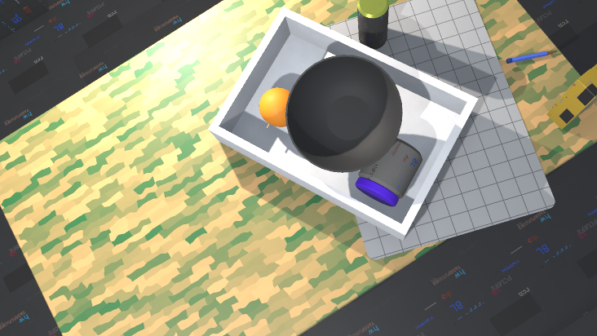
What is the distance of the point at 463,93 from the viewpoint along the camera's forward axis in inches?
39.44

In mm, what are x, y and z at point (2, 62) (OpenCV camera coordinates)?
(-997, -355, 2021)

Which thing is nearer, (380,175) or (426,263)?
(380,175)

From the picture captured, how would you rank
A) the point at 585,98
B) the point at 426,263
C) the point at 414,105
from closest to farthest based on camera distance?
the point at 585,98, the point at 414,105, the point at 426,263

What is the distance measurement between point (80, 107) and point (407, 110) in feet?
2.051

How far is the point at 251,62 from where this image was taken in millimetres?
1061

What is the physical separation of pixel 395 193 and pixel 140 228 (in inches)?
18.27

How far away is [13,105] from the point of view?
1.978 metres

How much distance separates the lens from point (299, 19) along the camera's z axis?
42.06 inches

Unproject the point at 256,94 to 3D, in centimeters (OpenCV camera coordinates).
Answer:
(-7.8, -13.8, 112.3)

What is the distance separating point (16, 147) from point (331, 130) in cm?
61.5

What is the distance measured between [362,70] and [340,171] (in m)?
0.175

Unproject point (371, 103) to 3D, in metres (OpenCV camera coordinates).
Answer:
(0.124, -0.109, 1.022)

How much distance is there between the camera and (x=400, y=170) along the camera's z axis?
977mm

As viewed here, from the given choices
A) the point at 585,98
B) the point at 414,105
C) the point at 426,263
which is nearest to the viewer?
the point at 585,98

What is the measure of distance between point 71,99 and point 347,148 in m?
0.556

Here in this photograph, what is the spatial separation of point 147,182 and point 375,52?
1.566ft

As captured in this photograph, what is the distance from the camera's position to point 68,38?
6.599 feet

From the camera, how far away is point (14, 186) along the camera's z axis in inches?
45.03

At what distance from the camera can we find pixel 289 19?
1.082m

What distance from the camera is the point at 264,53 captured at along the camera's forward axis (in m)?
1.071

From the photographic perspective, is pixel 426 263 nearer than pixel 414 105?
No
